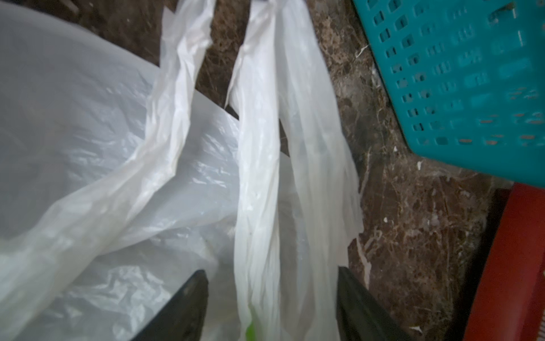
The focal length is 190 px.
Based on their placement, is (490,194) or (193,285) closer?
(193,285)

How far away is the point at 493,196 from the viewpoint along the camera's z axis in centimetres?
20.5

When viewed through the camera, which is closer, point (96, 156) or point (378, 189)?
point (96, 156)

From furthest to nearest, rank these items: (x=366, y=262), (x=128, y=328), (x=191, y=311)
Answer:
(x=366, y=262)
(x=128, y=328)
(x=191, y=311)

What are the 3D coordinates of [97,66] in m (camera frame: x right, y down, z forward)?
(-0.085, -0.047, 0.093)

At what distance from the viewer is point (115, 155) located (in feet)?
0.310

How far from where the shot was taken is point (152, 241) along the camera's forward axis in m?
0.099

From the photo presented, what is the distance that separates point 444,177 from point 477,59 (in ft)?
0.415

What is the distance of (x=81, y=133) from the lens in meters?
0.091

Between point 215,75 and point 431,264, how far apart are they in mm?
233

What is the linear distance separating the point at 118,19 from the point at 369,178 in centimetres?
18.0

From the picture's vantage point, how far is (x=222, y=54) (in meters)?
0.112

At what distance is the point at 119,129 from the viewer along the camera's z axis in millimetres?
95

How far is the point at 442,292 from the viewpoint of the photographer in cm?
18.0

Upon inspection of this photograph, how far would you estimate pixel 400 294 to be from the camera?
0.163m

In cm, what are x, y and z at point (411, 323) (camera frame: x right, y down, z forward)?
(12.3, 12.6, 16.7)

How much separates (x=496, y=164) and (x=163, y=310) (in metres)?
0.169

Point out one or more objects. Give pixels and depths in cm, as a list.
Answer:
- plastic bag (88,118): 9.2 cm
